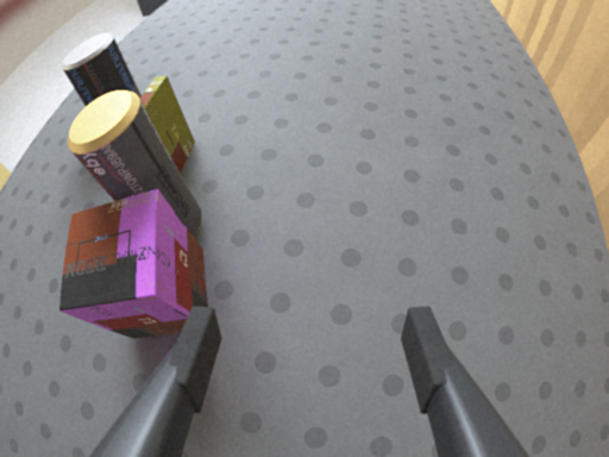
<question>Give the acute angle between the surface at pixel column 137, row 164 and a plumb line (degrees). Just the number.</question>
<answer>0</answer>
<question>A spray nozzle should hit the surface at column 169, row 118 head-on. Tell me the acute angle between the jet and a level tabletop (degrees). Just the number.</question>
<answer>0</answer>
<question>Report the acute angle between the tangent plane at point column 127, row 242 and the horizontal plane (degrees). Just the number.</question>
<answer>0</answer>
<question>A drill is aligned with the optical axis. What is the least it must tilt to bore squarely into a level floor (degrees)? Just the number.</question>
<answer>28</answer>
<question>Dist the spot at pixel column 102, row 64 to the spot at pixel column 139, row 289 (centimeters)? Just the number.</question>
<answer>29</answer>
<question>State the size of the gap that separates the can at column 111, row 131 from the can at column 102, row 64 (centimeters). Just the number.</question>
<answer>17</answer>
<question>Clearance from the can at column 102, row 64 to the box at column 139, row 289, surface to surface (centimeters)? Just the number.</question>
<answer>21</answer>
